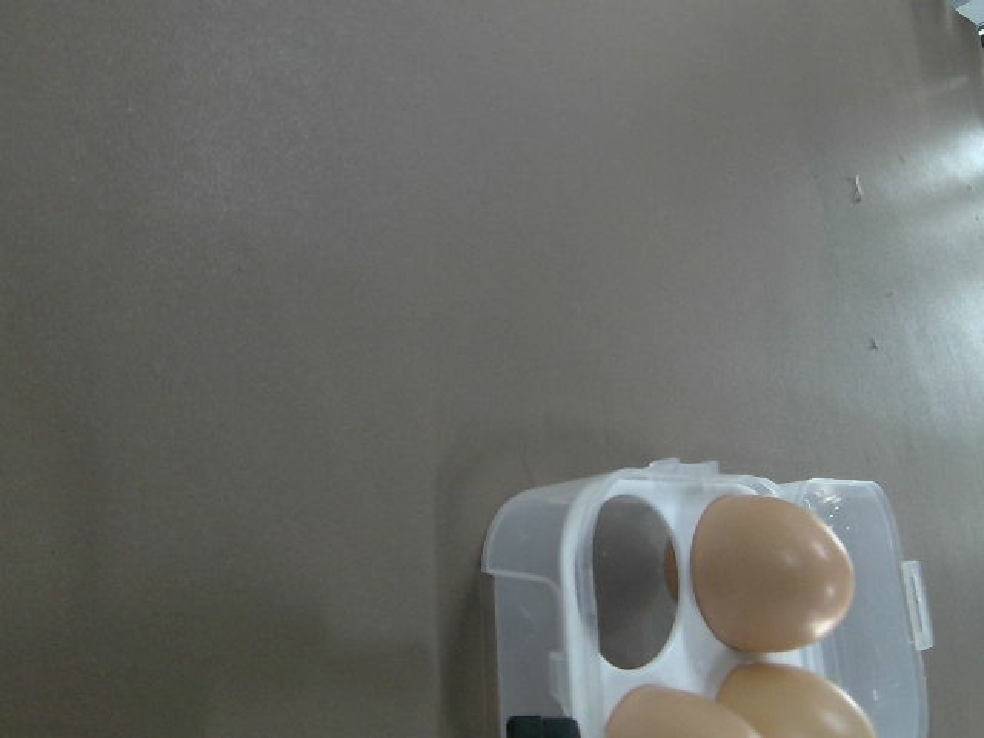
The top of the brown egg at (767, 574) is 6.4 centimeters above the tabletop.
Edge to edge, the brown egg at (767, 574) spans 3.9 centimeters.
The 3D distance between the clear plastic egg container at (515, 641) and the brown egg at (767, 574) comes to 6.6 centimeters.
